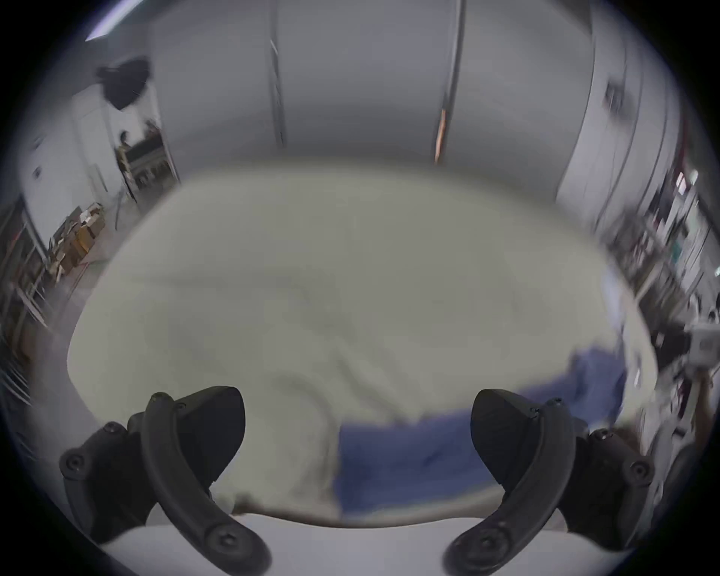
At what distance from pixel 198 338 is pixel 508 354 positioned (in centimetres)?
51.8

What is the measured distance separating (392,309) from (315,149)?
126.8 centimetres

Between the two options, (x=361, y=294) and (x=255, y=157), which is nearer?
(x=361, y=294)

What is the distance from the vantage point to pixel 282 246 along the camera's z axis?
41.0cm

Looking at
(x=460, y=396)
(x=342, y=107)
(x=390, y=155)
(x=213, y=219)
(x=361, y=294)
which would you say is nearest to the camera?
(x=460, y=396)

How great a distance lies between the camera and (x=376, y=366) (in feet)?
0.928

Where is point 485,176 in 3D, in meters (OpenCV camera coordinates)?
(0.890, -0.800, 1.211)

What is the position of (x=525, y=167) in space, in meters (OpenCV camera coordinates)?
(1.233, -0.908, 1.104)

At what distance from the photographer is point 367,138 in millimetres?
1102

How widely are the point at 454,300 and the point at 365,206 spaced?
328 mm

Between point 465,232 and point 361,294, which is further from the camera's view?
point 465,232

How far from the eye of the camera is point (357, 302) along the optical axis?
345mm

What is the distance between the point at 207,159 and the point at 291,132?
0.670 metres

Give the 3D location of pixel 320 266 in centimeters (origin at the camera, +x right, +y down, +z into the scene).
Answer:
(-7.4, -4.2, 38.5)

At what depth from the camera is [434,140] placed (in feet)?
3.551

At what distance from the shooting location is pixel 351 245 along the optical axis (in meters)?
0.429

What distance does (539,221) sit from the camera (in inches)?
26.52

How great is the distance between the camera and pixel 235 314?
306mm

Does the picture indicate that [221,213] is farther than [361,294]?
Yes

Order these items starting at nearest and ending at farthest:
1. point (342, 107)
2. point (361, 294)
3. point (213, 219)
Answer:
point (361, 294)
point (213, 219)
point (342, 107)

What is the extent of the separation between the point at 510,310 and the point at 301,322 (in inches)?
15.67

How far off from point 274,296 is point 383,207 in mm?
363

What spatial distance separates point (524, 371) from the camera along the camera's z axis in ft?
0.932
